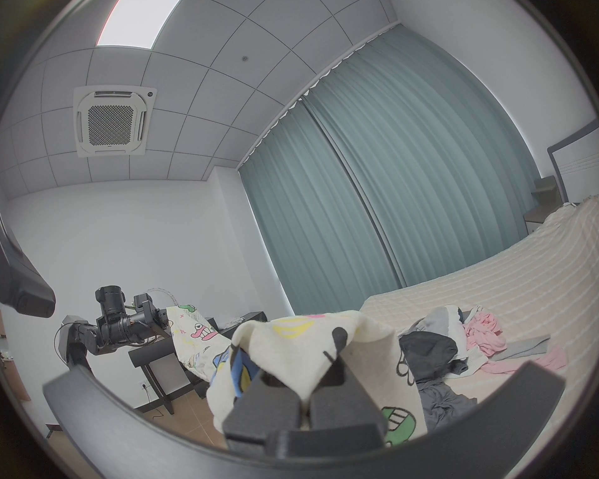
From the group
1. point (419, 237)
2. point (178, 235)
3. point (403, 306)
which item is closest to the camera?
point (403, 306)

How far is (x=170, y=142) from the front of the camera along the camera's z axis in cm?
154.6

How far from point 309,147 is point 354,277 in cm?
158.0

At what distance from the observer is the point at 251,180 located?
251.7 cm

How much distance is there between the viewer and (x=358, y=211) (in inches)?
61.40

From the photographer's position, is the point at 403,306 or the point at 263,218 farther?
the point at 263,218

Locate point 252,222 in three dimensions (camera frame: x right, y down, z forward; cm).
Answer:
(-74.2, -27.1, 249.8)

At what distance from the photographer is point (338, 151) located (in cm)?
157.6

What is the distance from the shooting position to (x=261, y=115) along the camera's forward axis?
185.3 cm

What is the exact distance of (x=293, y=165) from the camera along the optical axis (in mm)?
1963

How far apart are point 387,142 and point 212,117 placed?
2.003 meters

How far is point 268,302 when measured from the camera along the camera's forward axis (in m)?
2.138

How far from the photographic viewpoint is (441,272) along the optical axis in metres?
1.140

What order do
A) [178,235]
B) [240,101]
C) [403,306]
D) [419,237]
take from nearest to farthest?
1. [403,306]
2. [419,237]
3. [240,101]
4. [178,235]

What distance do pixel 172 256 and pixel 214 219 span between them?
90.6cm

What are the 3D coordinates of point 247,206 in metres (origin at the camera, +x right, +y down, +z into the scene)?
(-0.846, -0.539, 2.542)

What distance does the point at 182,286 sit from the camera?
1.744 m

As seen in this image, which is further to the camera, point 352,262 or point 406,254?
point 352,262

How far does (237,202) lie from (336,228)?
1.614m

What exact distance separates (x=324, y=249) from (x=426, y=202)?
1.158 meters

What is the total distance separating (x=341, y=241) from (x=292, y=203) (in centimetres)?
81.2

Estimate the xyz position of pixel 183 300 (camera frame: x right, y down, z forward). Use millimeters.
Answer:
(-1446, 756, 1678)

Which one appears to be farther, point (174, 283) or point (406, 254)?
point (174, 283)
